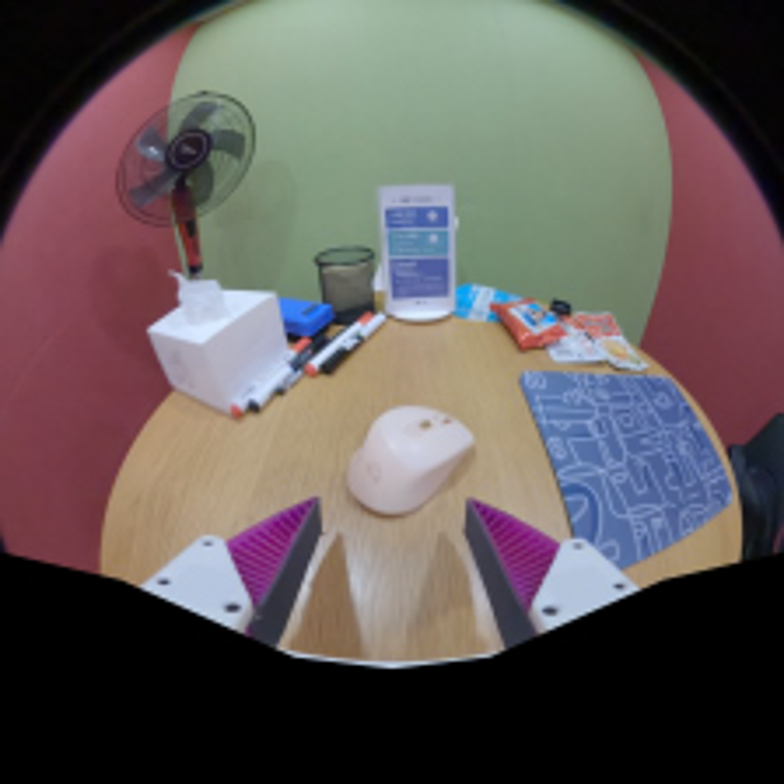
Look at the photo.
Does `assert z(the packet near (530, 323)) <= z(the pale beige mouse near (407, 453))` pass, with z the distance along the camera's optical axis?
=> no
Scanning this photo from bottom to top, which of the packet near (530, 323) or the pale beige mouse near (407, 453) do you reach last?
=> the packet
